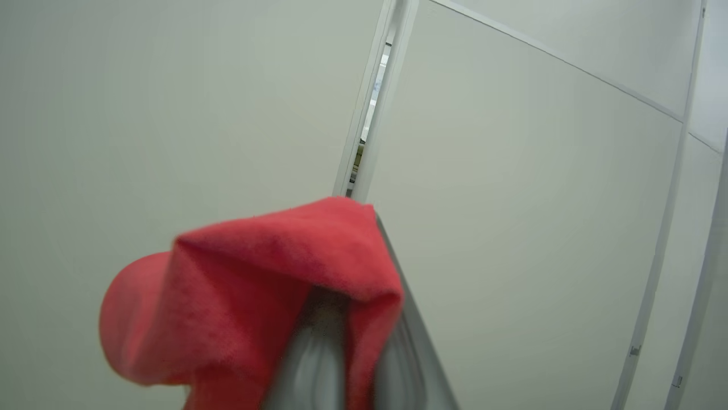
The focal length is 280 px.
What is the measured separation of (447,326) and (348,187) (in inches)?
17.64

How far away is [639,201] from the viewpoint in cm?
87.4

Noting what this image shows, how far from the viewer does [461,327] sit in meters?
0.737

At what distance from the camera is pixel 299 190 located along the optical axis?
60.8 cm

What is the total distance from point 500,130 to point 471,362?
63.0 centimetres

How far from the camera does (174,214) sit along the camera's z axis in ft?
1.783

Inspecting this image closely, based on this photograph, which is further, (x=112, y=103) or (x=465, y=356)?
(x=465, y=356)

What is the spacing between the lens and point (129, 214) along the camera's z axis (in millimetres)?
522

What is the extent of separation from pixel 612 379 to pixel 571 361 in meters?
0.238

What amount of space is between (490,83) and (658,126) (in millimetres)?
690

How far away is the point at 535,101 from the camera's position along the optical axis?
73.9cm

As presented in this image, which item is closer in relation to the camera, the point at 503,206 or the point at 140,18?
the point at 140,18

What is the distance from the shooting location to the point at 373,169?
64.6 cm

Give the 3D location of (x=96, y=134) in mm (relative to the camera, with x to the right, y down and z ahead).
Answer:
(-487, -128, 497)

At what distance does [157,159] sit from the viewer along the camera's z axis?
0.528 metres

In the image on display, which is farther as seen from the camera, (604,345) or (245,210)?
(604,345)

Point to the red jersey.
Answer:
(256, 295)

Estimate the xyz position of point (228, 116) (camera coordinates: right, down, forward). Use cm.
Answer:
(-26.6, -17.6, 55.7)
